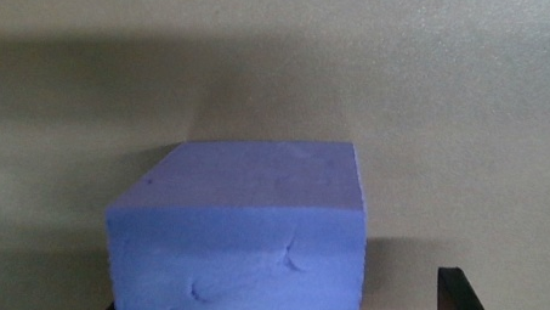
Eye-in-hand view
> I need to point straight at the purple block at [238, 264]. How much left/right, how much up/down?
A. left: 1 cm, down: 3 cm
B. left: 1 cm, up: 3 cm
B.
